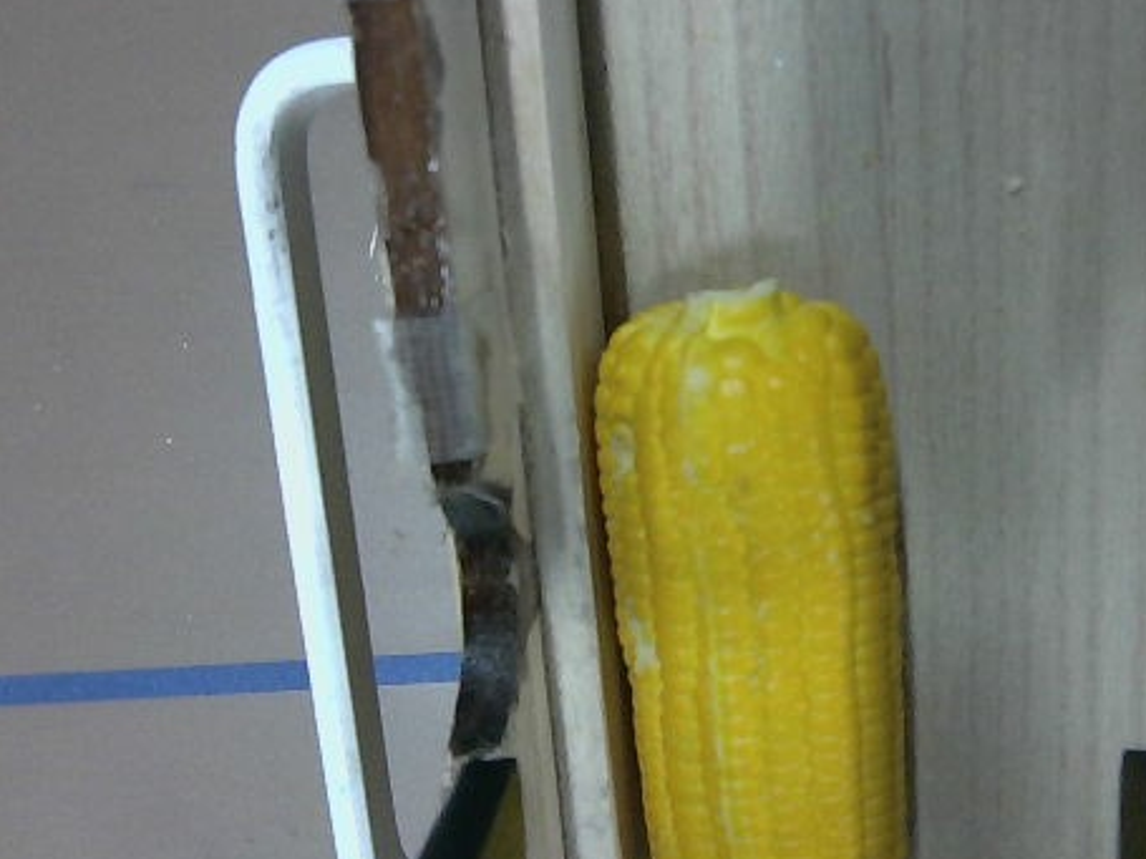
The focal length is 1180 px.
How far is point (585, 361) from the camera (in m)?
0.20
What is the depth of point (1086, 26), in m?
0.22
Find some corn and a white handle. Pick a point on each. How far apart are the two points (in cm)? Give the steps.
Corn: at (744, 429), depth ~ 18.8 cm
White handle: at (283, 96), depth ~ 20.1 cm
Gap in the image plane ~ 9.7 cm
Depth gap = 20.1 - 18.8 = 1.3 cm
Straight-line distance = sqrt(gap in the image plane**2 + depth gap**2) = sqrt(9.7**2 + 1.3**2) = 9.8 cm
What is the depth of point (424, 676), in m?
0.38
